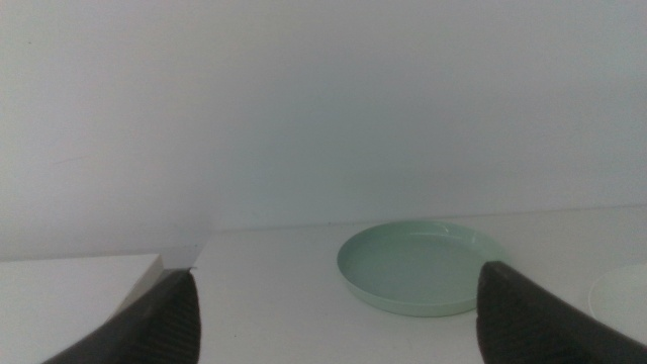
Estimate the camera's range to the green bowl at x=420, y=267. 51.4 centimetres.
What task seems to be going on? Approaching dishes on a table
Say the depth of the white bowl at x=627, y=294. 43.4 centimetres.
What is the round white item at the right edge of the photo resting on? It is resting on the white tabletop.
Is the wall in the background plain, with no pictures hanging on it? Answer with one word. Yes
